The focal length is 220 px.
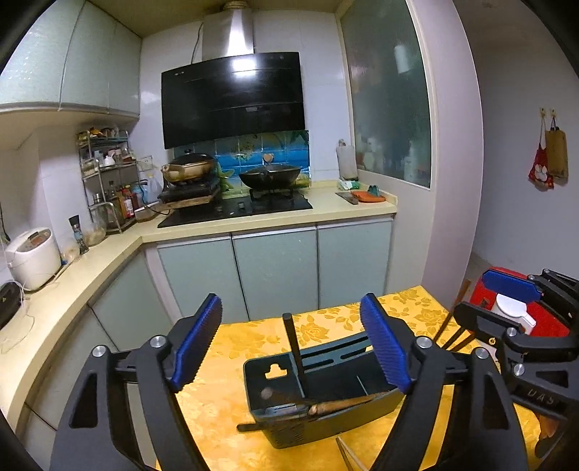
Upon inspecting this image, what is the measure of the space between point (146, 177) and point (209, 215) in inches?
27.38

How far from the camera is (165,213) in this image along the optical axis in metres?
1.181

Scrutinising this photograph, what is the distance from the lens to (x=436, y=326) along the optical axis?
0.412 m

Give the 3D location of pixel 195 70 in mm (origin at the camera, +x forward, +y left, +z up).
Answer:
(935, 546, 988)

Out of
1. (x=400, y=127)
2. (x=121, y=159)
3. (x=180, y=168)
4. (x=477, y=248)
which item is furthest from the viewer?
(x=477, y=248)

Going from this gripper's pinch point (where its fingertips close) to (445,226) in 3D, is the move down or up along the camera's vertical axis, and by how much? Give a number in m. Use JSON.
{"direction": "up", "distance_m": 0.089}

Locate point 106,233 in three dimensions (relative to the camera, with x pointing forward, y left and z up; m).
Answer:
(0.913, 0.987, 0.037)

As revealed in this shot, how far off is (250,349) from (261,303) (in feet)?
2.113

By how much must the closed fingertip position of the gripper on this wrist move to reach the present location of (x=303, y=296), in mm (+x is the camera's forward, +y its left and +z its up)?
(951, -74, -240)

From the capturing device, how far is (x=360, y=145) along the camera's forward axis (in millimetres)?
1256

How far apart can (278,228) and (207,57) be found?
44.70 inches

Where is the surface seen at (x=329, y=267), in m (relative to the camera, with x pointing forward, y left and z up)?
(1.034, -0.192, -0.126)

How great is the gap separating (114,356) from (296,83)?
137.9 centimetres

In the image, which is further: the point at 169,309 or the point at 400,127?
the point at 169,309

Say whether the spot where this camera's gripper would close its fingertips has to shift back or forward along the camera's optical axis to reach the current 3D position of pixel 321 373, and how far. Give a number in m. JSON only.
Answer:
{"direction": "forward", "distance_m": 0.085}

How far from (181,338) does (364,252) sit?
40.61 inches

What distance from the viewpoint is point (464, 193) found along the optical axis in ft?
2.201

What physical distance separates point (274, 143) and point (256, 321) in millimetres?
1129

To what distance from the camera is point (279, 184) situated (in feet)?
3.505

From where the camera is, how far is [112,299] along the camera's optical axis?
0.601m

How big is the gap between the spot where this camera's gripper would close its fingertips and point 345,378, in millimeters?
186

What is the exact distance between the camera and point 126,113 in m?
0.917

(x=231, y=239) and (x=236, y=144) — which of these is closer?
(x=231, y=239)

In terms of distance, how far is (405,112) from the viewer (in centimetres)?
73.2

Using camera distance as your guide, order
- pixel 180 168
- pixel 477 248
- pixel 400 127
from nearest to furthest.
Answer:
pixel 400 127
pixel 180 168
pixel 477 248

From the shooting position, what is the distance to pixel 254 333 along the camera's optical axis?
1.555 ft

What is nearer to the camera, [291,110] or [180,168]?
[180,168]
